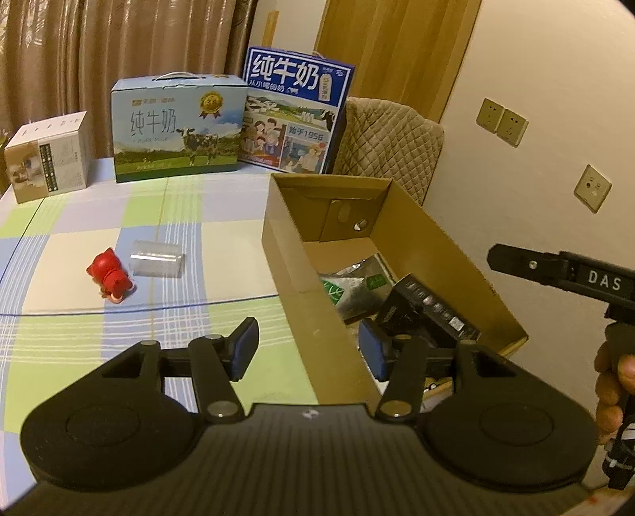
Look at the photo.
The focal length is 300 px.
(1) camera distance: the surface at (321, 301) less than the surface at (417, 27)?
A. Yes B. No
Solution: A
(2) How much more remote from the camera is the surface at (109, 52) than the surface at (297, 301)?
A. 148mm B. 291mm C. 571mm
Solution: C
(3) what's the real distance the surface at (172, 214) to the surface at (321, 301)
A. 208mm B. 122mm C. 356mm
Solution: C
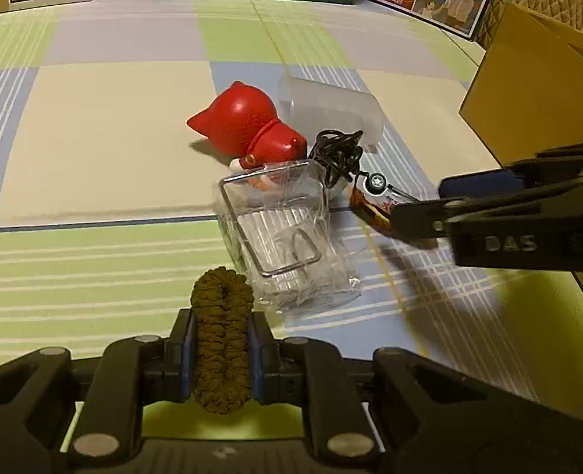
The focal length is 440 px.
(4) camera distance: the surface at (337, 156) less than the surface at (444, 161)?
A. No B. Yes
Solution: B
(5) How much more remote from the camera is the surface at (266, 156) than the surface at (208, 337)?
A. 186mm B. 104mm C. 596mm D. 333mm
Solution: B
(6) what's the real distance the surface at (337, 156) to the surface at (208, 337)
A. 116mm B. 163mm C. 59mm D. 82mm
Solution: A
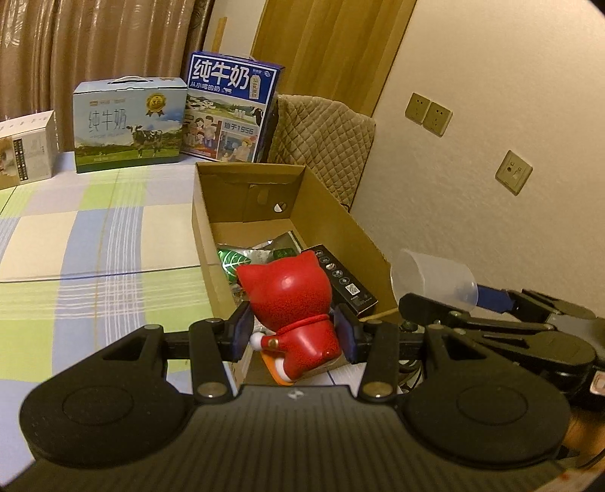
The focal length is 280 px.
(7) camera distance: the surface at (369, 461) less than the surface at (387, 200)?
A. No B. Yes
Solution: B
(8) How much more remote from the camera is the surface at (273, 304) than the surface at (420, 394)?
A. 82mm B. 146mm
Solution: A
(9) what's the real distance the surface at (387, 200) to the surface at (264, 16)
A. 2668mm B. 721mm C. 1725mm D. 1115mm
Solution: B
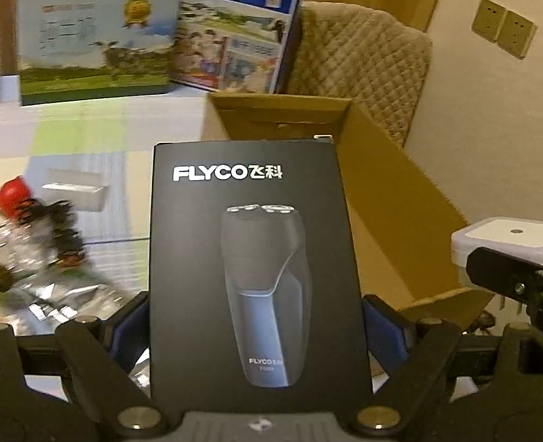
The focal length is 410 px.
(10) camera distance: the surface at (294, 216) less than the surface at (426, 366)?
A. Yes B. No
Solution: B
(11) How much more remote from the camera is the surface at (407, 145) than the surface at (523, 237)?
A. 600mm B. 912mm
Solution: B
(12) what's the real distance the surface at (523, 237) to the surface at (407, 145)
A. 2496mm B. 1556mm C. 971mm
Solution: C
